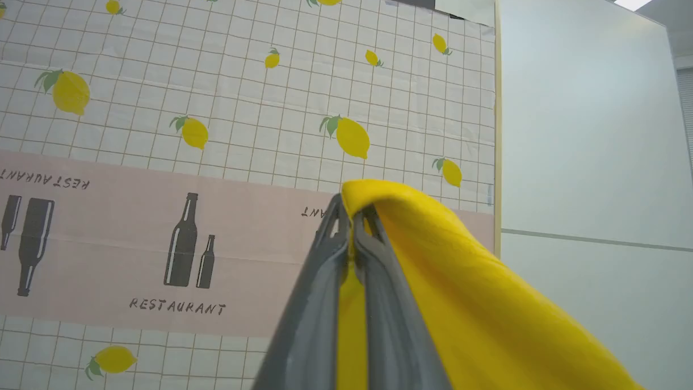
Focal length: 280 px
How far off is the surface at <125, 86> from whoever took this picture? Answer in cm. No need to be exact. 52 centimeters
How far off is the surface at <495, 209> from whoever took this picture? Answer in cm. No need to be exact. 67 centimeters
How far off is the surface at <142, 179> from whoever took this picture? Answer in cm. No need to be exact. 51 centimeters
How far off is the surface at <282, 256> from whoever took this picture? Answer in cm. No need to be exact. 56 centimeters
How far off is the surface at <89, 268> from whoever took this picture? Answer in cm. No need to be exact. 47 centimeters
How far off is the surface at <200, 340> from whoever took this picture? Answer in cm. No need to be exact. 53 centimeters
